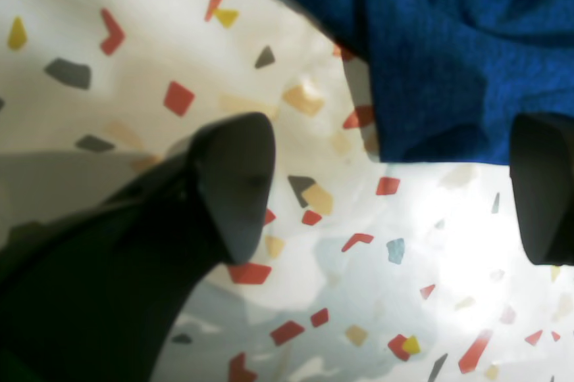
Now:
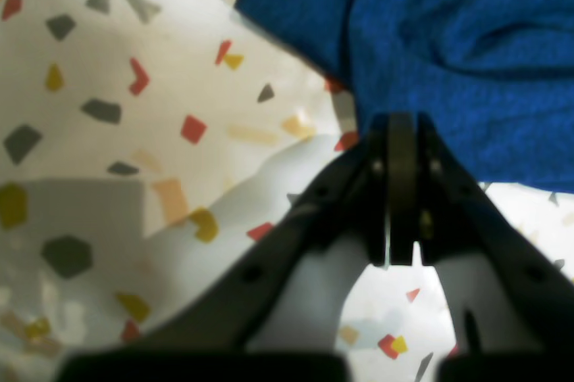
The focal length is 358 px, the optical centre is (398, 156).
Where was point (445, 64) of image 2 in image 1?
[477, 26]
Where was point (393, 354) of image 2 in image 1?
[404, 356]
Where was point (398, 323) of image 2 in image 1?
[411, 323]
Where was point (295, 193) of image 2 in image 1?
[298, 175]
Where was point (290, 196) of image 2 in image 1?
[291, 179]
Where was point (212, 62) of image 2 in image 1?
[201, 18]
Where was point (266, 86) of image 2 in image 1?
[266, 49]
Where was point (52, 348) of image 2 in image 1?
hidden
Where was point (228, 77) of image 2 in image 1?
[220, 37]
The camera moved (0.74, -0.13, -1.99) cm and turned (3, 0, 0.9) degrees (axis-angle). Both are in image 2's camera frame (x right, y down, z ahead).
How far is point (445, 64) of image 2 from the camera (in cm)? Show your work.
Same point in image 1: (477, 26)
Lens distortion: small
With the camera's turn undone = (477, 26) rotated by (-3, 0, -0.9) degrees = (474, 46)
Parallax in x = 474 - 445 = 29 px
Pixels from centre = 474 - 398 = 76 px
Depth = (focal length * move right - pixels from centre * move ahead) / parallax = (358 * 0.74 - 76 * (-1.99)) / 29 = (264.92 - (-151.24)) / 29 = 416.16 / 29 = 14.4 cm
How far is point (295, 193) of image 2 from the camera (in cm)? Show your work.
Same point in image 1: (298, 175)
Lens distortion: small
With the camera's turn undone = (298, 175) rotated by (-3, 0, -0.9) degrees = (298, 195)
Parallax in x = 298 - 295 = 3 px, too small to triangulate
Depth ~ 14.2 cm
